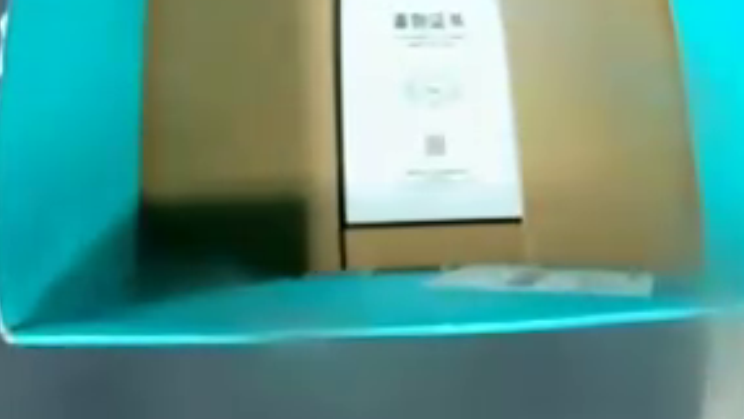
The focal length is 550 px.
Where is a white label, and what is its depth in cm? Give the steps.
Position in the image: (425, 102)
Edges: (342, 107), (511, 101)
Apparent span = √((511 - 342)² + (107 - 101)²) = 169 px
Real span ≈ 11.0 cm
Depth = focal length · real span / apparent span = 550 · 11.0 / 169 = 35.8 cm
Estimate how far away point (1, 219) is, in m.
0.194
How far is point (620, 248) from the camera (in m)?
0.345
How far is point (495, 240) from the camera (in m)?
0.346
